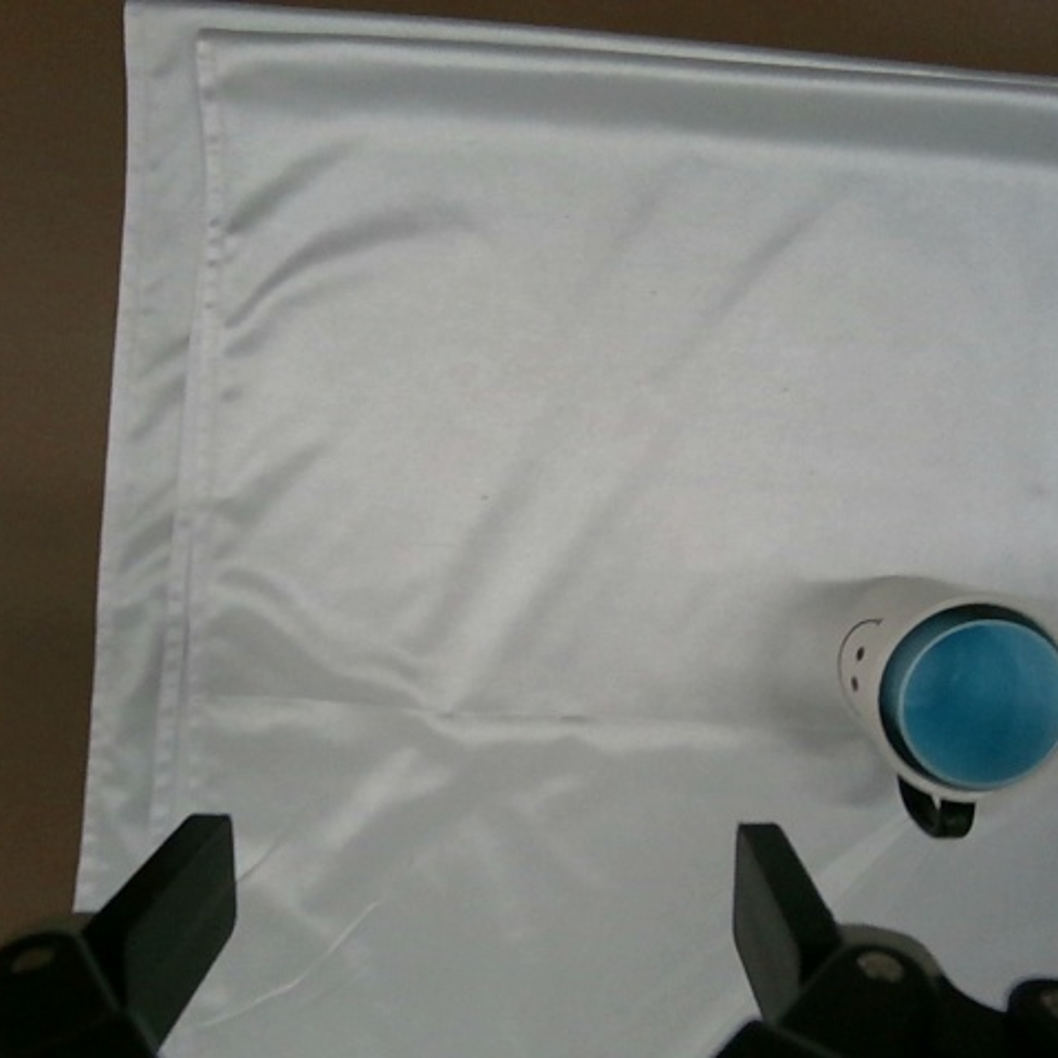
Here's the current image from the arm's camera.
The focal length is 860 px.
In reality, the small light-blue plastic cup is 8.2 cm wide.
The distance between the lens and the small light-blue plastic cup is 37.4 cm.
